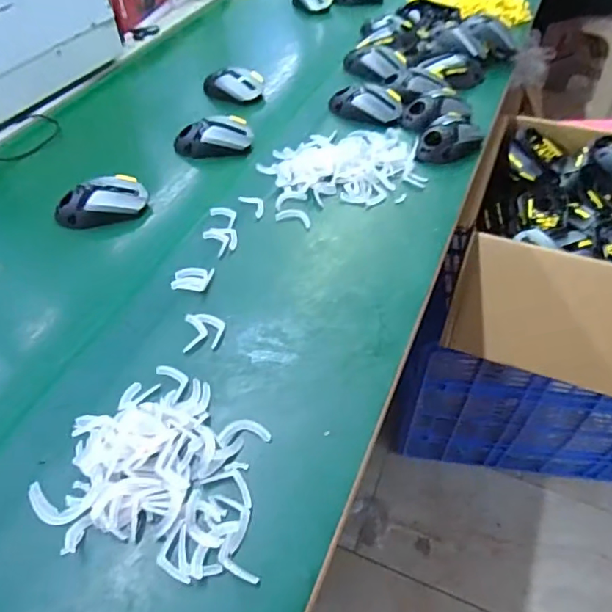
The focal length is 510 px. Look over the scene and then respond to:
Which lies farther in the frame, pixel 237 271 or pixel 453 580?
pixel 453 580

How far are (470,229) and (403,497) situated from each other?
63.4cm

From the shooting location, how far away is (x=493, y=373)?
88.2 centimetres

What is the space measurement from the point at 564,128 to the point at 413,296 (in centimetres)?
58.8

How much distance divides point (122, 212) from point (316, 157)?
27.4 centimetres

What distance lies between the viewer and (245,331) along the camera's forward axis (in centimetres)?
53.0

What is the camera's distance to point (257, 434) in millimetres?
454

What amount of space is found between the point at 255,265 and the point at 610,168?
0.62 metres

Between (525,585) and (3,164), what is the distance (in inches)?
45.86

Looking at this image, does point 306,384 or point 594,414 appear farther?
point 594,414

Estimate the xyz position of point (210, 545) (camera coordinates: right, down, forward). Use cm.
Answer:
(-7.3, 18.4, 39.0)

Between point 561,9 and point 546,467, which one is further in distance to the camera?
point 561,9

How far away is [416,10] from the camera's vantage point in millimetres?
1004

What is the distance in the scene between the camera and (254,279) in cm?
59.1

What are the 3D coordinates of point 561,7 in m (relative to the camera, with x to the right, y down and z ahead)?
(0.921, -1.074, 1.830)

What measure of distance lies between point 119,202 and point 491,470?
965 millimetres

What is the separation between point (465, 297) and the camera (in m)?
0.75

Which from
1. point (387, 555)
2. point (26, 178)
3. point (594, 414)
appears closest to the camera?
point (26, 178)

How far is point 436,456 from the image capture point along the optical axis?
1.11 meters

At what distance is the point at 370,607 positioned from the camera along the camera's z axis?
962mm

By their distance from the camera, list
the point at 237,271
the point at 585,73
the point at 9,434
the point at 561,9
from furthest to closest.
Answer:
the point at 585,73, the point at 561,9, the point at 237,271, the point at 9,434

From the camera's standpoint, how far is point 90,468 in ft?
1.37

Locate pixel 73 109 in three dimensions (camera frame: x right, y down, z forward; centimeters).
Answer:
(-39.3, -33.1, 85.8)
